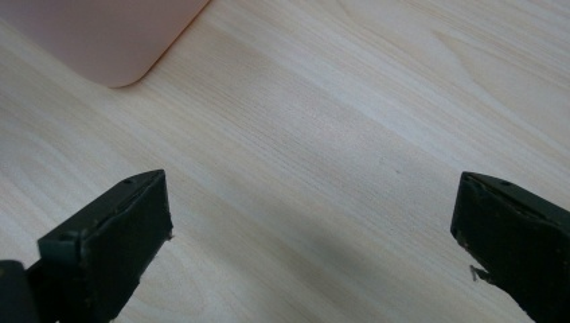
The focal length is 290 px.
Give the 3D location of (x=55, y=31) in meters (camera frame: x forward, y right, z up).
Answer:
(0.174, -0.138, 0.078)

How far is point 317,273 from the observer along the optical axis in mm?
138

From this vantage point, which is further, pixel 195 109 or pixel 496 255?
pixel 195 109

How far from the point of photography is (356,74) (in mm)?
164

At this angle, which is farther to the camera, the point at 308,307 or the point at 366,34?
the point at 366,34

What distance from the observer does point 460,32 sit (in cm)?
17.0

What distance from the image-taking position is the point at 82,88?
0.541ft

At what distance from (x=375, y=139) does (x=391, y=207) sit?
0.120 ft

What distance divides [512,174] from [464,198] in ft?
0.307

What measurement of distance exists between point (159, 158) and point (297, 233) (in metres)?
0.082

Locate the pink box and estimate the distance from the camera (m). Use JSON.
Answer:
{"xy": [108, 41], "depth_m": 0.172}

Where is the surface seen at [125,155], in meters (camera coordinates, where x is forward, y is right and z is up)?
(0.154, -0.084, 0.003)

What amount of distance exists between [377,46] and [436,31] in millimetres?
37

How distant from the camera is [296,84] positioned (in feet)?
0.536

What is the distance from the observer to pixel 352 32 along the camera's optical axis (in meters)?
0.171

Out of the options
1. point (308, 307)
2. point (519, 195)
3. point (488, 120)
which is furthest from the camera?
point (488, 120)

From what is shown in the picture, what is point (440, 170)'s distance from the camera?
15.0 cm

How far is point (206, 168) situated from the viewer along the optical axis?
0.498 feet
